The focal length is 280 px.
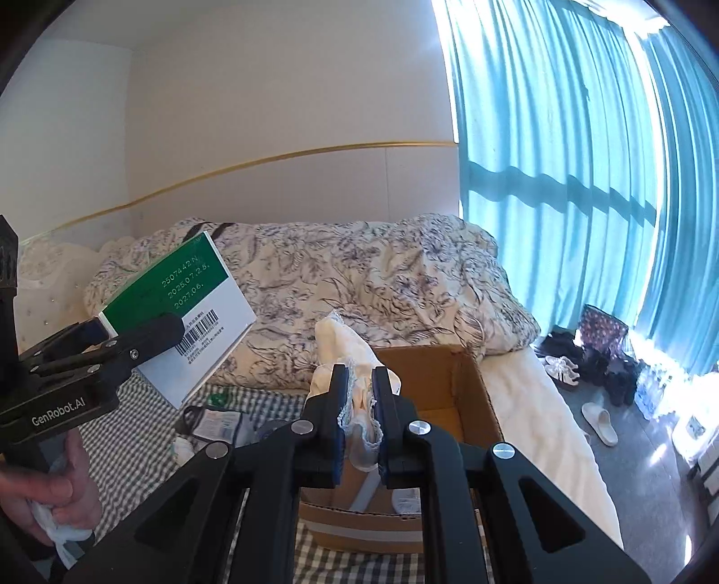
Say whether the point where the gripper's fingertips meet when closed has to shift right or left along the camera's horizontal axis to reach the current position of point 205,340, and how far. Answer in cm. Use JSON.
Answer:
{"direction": "left", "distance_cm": 9.9}

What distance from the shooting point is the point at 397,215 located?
1.225 m

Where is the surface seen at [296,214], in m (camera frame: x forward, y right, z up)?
(1.275, -0.301, 0.423)

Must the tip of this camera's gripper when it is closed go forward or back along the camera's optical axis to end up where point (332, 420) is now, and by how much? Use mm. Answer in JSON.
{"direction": "back", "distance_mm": 48}

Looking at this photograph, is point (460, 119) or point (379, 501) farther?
point (460, 119)

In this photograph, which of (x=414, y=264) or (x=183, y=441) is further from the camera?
(x=414, y=264)

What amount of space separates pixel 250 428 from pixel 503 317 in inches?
22.38

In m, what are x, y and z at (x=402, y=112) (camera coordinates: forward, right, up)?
(1.026, 0.194, 0.850)

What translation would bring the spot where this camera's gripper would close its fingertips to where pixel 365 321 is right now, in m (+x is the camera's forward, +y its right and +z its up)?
(0.512, 0.013, -0.009)

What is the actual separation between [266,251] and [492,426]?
2.738 feet

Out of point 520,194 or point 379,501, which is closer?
point 379,501

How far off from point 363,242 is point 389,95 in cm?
78.9

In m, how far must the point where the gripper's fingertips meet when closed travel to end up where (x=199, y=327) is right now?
0.105

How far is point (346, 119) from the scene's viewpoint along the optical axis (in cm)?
107.0

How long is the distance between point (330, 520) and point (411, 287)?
1.710 feet

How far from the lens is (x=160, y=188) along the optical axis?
130.1cm

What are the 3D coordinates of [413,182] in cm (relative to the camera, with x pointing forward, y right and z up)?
(115.5, 24.3, 53.9)

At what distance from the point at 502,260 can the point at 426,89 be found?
0.945m

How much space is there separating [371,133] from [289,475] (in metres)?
1.306

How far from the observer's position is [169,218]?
135.8 centimetres

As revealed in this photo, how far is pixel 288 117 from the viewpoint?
1.089 meters

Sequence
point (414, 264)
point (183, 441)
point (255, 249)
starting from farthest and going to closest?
point (255, 249) > point (414, 264) > point (183, 441)

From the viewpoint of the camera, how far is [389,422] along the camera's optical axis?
81 mm

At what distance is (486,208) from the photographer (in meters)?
1.223

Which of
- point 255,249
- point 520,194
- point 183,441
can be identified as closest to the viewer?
point 183,441

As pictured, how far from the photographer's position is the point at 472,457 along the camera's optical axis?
6.5 centimetres

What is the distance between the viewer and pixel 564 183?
105.9 cm
